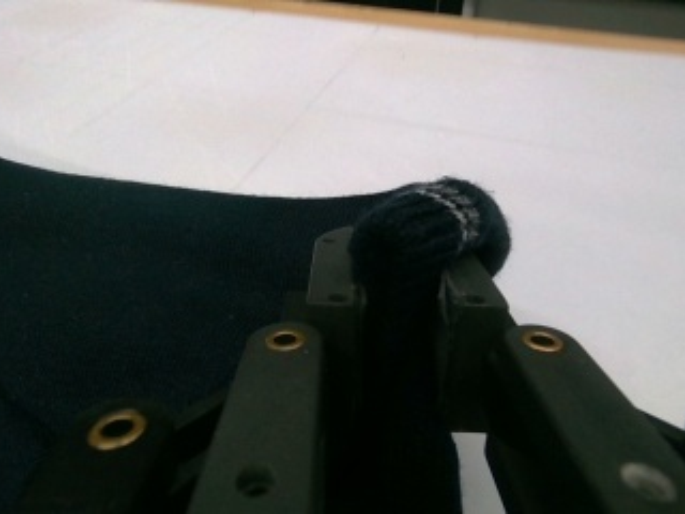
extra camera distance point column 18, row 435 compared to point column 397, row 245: 4 cm
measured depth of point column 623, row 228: 20 cm
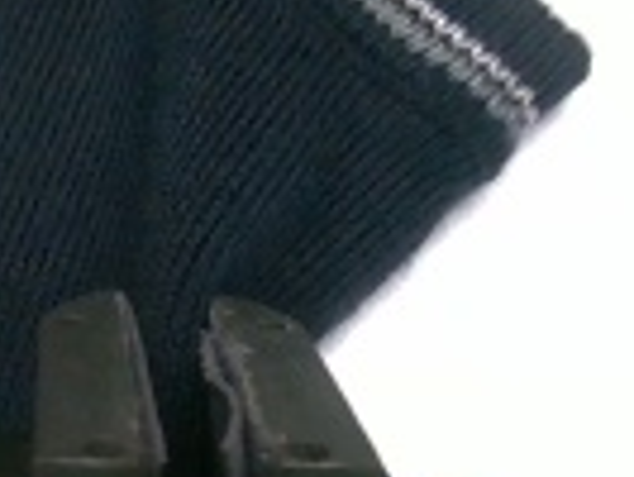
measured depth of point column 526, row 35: 15 cm
